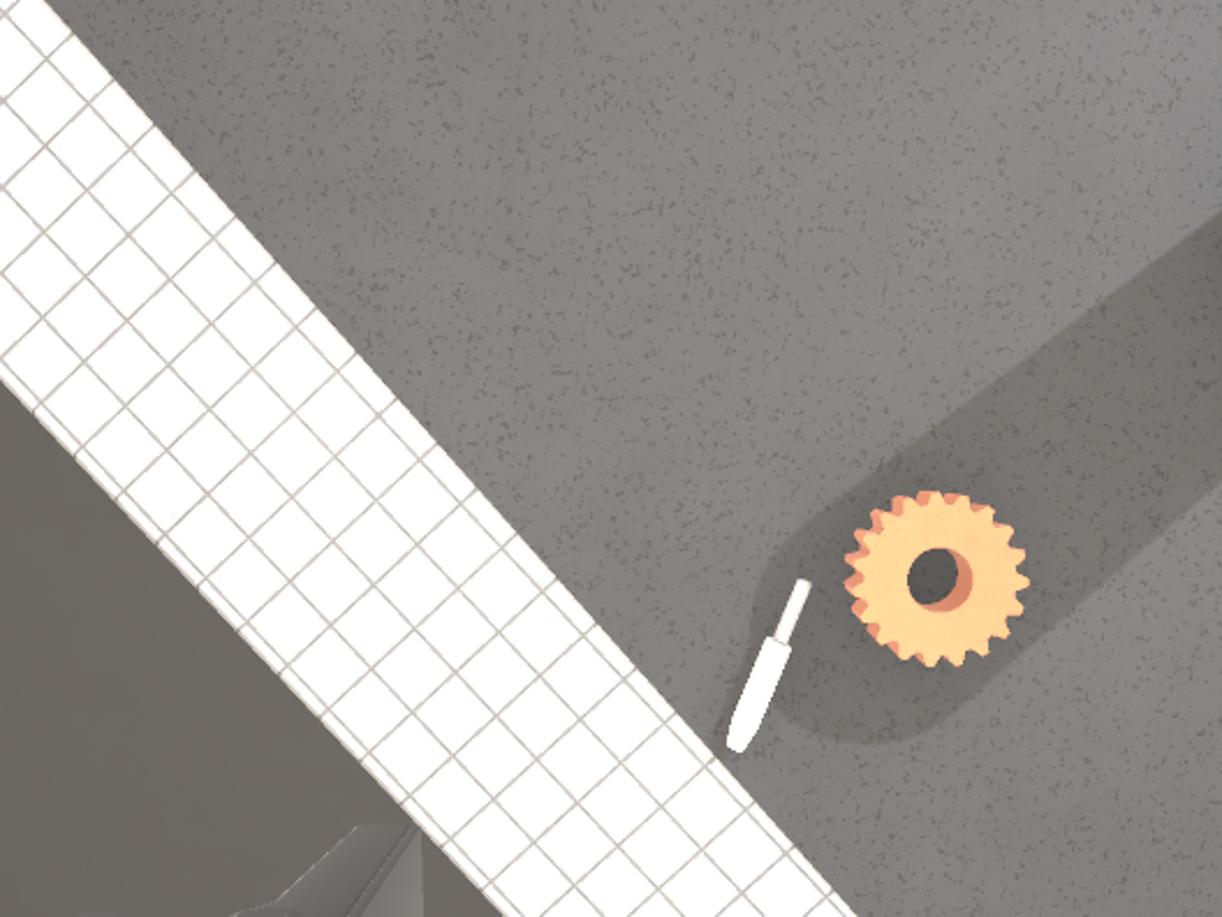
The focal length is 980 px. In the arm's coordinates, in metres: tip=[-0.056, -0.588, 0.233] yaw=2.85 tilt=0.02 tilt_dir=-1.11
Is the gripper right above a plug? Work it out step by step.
Plug: at (767, 672)
Going straight down, the gripper lands at: (772, 655)
Error right in the picture ≈ -0.001 m
Error up in the picture ≈ -0.004 m
Picture right, in the arm's axes = (cos(yaw), sin(yaw)) = (cos(2.85), sin(2.85)) = (-0.958, 0.287)
Picture up, in the arm's axes = (-sin(yaw), cos(yaw)) = (-0.287, -0.958)
Move = error right * picture right + error up * picture up = -0.001 * (-0.958, 0.287) + (-0.004) * (-0.287, -0.958) = (0.002, 0.004) m
Target = tip + move = (-0.056, -0.588) + (0.002, 0.004) = (-0.054, -0.584) m
Distance to move = sqrt(0.002^2 + 0.004^2) = 0.004 m
Lined up (within 0.02 m)? 0.004 < 0.02, so yes
